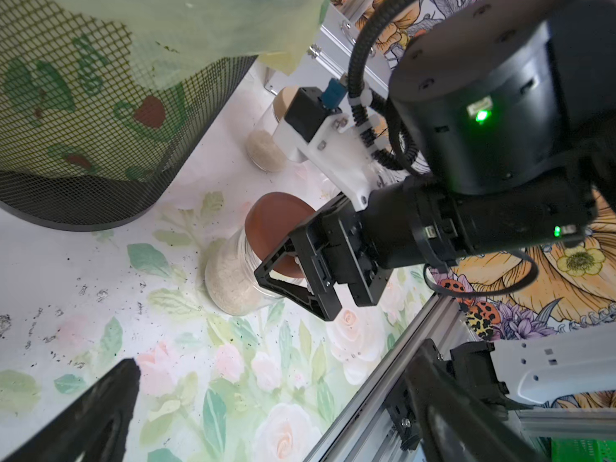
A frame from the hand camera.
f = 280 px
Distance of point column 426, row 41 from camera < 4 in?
No.
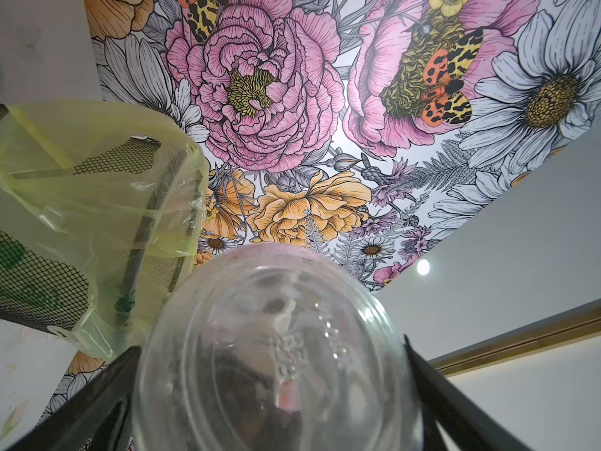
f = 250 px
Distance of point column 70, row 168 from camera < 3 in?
No.
